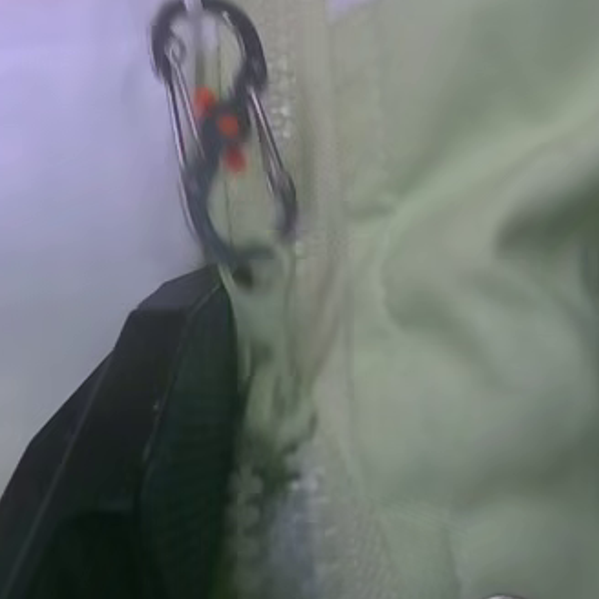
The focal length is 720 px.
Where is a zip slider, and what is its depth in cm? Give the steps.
Position in the image: (214, 128)
Edge pixels: (176, 140), (267, 119)
Apparent span = √((267 − 176)² + (140 − 119)²) = 93 px
Physical span ≈ 1.3 cm
Distance from the camera = focal length × physical span / apparent span = 720 × 1.3 / 93 = 10.1 cm
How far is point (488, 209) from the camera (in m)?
0.092
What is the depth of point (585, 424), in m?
0.083
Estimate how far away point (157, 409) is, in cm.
6.6
